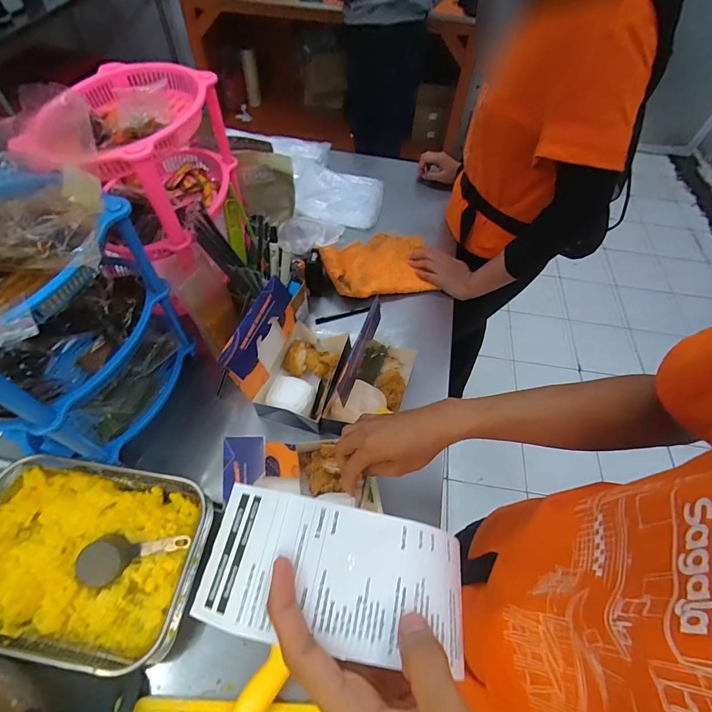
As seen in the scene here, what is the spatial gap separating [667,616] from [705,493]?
0.074m

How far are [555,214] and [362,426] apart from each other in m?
0.513

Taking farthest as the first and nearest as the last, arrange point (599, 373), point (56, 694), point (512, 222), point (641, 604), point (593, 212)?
point (599, 373)
point (512, 222)
point (593, 212)
point (56, 694)
point (641, 604)

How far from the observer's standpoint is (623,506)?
286 mm

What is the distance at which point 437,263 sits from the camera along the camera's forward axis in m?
0.801

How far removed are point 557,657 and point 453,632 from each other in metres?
0.119

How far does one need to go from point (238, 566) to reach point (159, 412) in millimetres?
481

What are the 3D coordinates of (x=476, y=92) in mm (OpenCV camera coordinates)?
(708, -1550, 2251)

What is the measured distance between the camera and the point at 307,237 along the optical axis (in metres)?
0.832

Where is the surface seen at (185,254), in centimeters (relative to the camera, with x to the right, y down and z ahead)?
(-26.0, -15.5, 58.4)

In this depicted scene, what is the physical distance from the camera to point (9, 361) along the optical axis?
1.564ft

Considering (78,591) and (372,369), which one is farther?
(372,369)

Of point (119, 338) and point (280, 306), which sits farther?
point (280, 306)

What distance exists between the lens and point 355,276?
30.80 inches

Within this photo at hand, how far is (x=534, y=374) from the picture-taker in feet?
5.864

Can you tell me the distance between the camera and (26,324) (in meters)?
0.353

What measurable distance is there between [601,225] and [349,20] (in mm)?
1326

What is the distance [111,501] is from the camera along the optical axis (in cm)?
53.1

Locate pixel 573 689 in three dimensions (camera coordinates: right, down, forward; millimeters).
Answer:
(154, 235, 272)

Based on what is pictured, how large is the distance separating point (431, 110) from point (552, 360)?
1607 mm

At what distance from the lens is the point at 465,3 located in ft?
6.296

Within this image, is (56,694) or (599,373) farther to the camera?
(599,373)

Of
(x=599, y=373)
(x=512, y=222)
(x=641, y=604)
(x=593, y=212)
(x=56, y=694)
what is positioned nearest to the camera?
(x=641, y=604)
